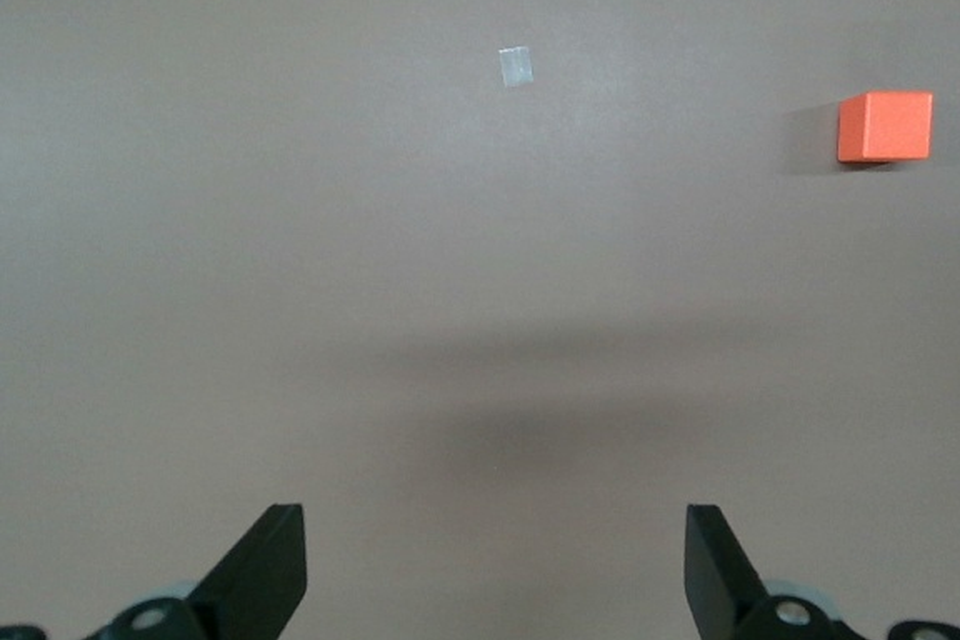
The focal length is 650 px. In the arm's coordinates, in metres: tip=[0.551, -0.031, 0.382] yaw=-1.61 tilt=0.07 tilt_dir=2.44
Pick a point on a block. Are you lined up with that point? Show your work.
Block: at (887, 125)
Going straight down, the gripper lands at: (547, 282)
Error right in the image ≈ 0.256 m
Error up in the image ≈ 0.121 m
Image right, in the arm's axes = (cos(yaw), sin(yaw)) = (cos(-1.61), sin(-1.61)) = (-0.039, -0.999)
Image up, in the arm's axes = (-sin(yaw), cos(yaw)) = (0.999, -0.039)
Move = error right · image right + error up · image up = 0.256 · (-0.039, -0.999) + 0.121 · (0.999, -0.039) = (0.111, -0.260) m
Target = tip + move = (0.551, -0.031) + (0.111, -0.260) = (0.662, -0.291) m
Length of the move = √(0.111² + (-0.260)²) = 0.283 m
Lined up (within 0.02 m)? 0.283 ≥ 0.02, so no
